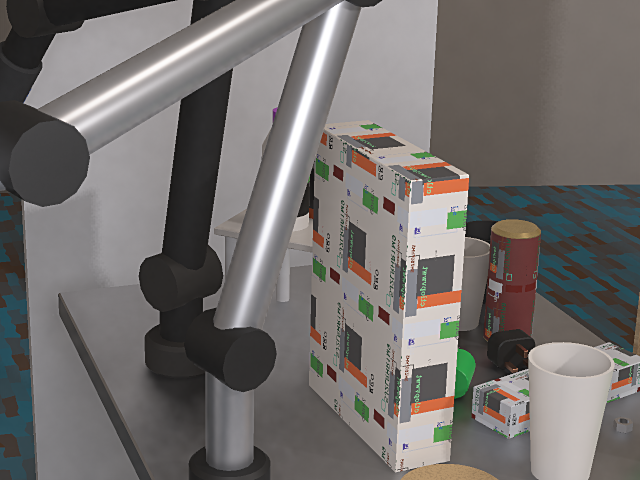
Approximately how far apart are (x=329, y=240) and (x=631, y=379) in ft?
1.14

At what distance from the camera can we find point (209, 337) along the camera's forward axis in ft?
3.55

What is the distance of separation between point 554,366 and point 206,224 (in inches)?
14.51

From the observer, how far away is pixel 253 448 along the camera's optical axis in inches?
44.65

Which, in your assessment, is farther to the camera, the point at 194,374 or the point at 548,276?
the point at 548,276

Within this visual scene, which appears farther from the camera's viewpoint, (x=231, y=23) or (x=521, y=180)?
(x=521, y=180)

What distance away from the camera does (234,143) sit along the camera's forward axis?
1.77 metres

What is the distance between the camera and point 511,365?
4.546ft

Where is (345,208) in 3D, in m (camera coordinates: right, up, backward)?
(0.023, 0.029, -1.218)

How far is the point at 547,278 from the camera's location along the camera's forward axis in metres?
3.48

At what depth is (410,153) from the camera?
1.17 meters

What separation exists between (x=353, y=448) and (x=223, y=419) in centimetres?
17.6

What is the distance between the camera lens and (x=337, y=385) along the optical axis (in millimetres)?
1283

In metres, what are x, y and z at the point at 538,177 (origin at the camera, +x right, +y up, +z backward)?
(0.697, 0.199, -4.241)

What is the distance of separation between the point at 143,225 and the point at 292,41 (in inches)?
12.32

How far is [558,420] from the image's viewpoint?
1.15m
